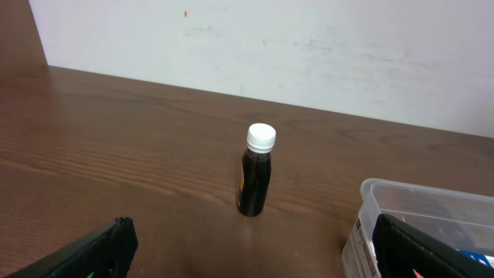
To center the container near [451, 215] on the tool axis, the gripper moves 8in to the right and 4in down.
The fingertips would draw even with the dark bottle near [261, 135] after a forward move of 6in.
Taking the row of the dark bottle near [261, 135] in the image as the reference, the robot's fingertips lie below it.
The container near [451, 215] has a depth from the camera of 10in.
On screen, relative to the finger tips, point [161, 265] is lower.
